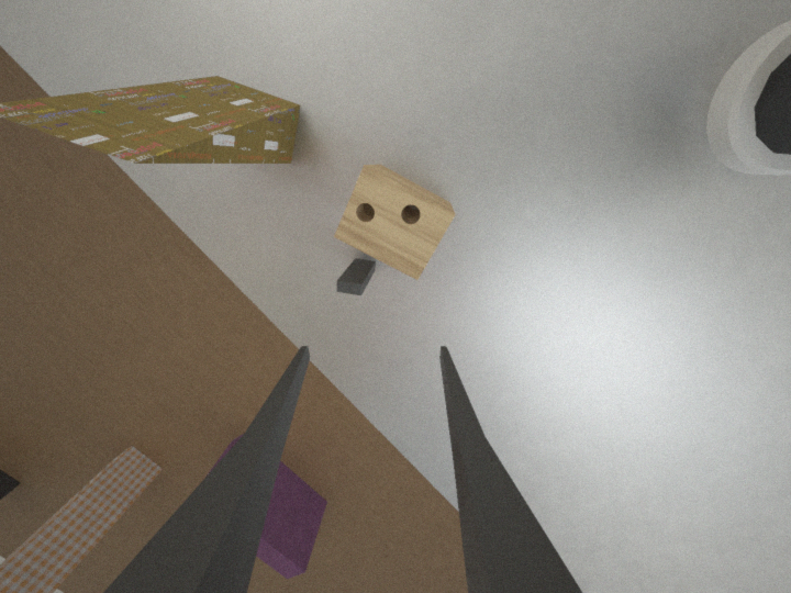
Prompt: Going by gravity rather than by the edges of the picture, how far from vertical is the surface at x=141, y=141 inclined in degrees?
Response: 16 deg

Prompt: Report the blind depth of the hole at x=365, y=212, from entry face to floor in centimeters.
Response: 2.2 cm

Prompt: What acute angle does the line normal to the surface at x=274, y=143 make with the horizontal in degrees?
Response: 0 deg

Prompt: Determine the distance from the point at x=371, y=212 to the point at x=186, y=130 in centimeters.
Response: 11.1 cm

